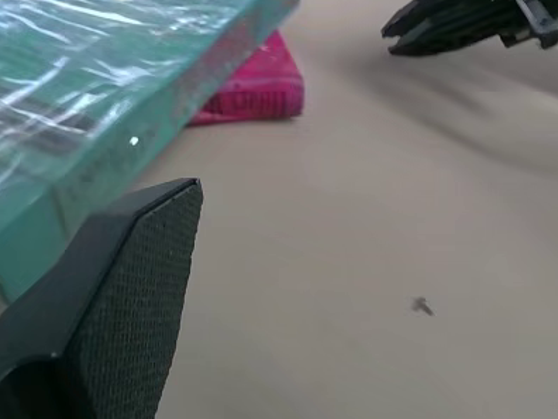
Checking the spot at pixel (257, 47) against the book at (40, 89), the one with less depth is the book at (40, 89).
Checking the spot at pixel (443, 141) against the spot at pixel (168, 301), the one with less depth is the spot at pixel (168, 301).
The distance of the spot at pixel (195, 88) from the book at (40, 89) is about 6.0 centimetres.
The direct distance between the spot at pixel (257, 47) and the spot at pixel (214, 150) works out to 6.2 centimetres.
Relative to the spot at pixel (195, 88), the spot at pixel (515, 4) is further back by 5.7 centimetres.
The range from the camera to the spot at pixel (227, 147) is 27.2 centimetres.
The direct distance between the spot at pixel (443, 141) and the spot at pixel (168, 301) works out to 22.6 centimetres.
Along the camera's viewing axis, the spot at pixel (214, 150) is 27.0 centimetres out.
